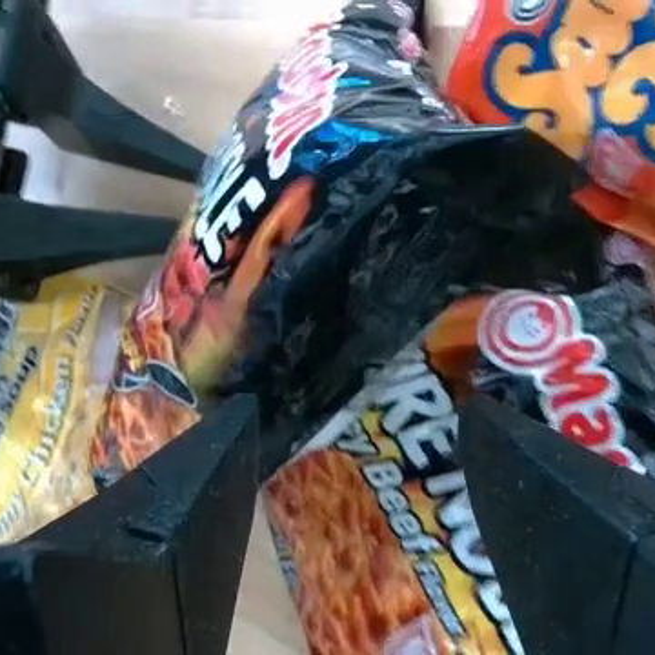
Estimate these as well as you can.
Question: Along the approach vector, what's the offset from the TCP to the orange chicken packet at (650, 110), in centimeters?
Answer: 3.6

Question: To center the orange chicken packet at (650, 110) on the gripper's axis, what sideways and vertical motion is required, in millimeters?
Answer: 59 right, 56 up

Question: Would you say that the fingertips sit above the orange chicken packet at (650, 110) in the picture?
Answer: no

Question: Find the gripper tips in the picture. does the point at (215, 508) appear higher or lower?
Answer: lower

